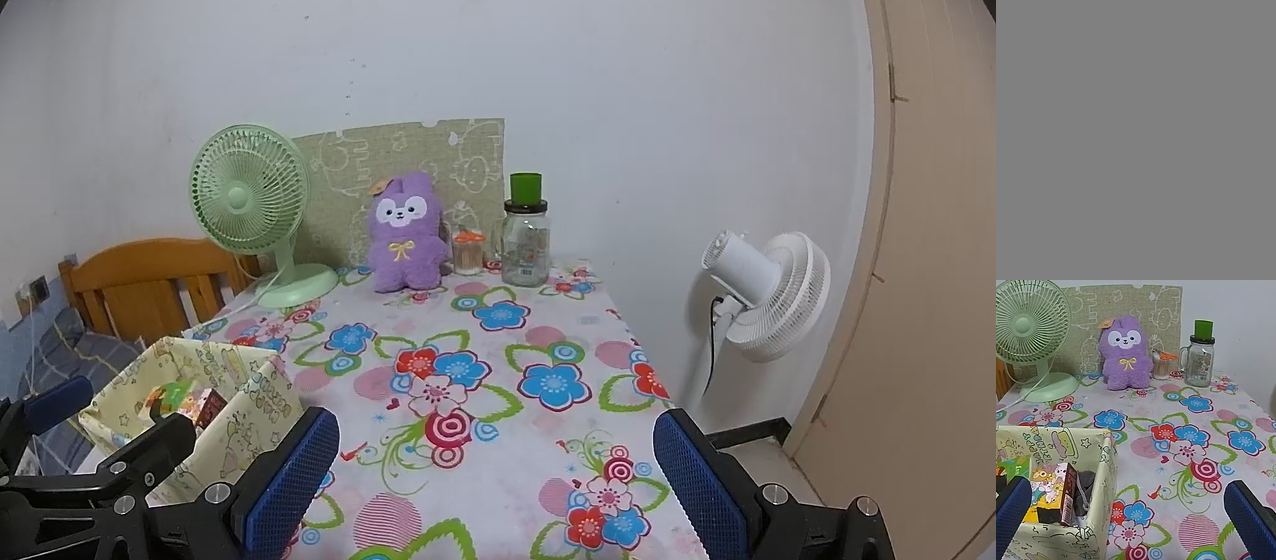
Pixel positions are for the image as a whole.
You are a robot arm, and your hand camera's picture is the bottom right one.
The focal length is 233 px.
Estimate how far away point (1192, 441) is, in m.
0.430
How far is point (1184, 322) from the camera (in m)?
0.696
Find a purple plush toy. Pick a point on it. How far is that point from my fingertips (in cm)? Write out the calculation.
Where the fingertips would meet: at (1125, 473), depth ≈ 13.1 cm
Purple plush toy: at (1124, 354), depth ≈ 61.2 cm
Ahead = object depth - fingertip depth = 61.2 - 13.1 = 48.1 cm
Right of the fingertips ≈ -0.4 cm
Down from the fingertips ≈ -19.0 cm
Straight-line distance = √(ahead² + right² + down²) = √(48.1² + (-0.4)² + (-19.0)²) = 51.7 cm
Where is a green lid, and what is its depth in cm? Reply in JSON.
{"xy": [1203, 330], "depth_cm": 57.9}
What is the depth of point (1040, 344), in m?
0.485
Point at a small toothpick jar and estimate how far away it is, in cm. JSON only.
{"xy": [1160, 367], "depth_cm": 67.9}
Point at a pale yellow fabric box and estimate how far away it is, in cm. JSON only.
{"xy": [1064, 541], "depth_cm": 17.2}
